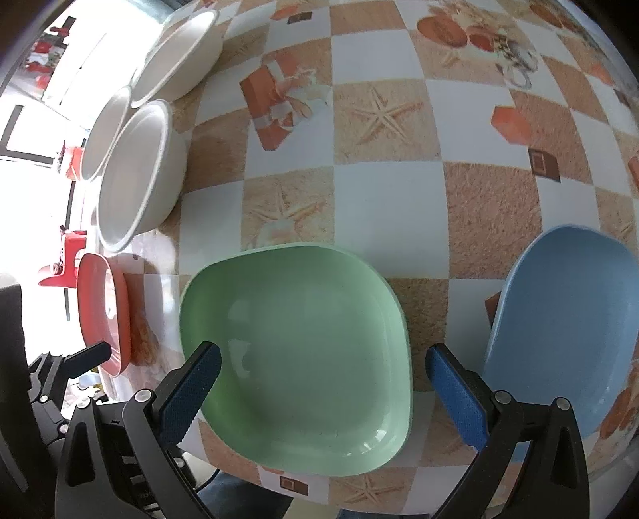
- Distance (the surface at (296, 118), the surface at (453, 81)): 119 millimeters.
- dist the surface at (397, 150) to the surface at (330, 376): 147 millimeters.
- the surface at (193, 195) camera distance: 188 millimeters.
